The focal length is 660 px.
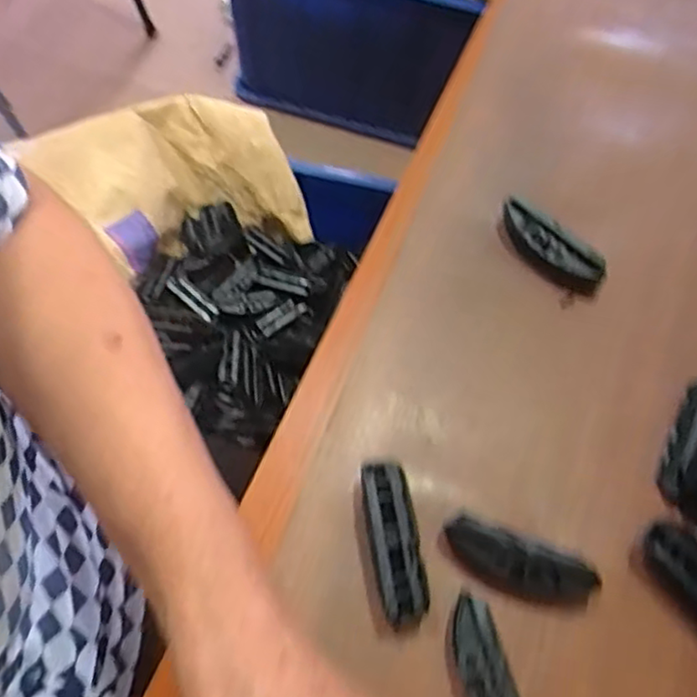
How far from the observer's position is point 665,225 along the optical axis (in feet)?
1.366

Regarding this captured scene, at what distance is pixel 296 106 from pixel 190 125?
52.0 cm

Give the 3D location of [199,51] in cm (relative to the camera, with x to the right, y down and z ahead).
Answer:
(-29.9, -59.8, 131.9)

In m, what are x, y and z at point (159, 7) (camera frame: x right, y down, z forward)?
(-0.377, -0.681, 1.307)

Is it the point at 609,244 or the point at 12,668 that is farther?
the point at 609,244

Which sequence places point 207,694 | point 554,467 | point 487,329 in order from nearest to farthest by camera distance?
point 207,694
point 554,467
point 487,329

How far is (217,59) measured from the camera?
132.4 cm

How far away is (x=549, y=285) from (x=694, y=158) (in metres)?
0.150

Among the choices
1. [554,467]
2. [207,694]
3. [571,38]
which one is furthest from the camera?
[571,38]

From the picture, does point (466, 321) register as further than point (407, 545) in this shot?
Yes

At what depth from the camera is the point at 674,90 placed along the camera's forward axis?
1.541 ft

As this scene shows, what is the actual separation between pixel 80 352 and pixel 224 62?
122.1 cm

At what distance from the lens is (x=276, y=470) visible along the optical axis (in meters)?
0.345

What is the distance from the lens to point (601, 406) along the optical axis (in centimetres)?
36.0

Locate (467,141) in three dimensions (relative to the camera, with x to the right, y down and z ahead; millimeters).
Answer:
(79, -136, 433)

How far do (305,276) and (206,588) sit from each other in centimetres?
57.9

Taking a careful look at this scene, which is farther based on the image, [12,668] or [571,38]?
[571,38]

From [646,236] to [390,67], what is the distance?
79.7 centimetres

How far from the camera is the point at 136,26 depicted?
136.8 cm

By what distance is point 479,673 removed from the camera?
0.279m

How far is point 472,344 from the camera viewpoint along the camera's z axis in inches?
15.05

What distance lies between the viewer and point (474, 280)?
1.308 ft

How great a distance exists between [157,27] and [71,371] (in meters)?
1.275
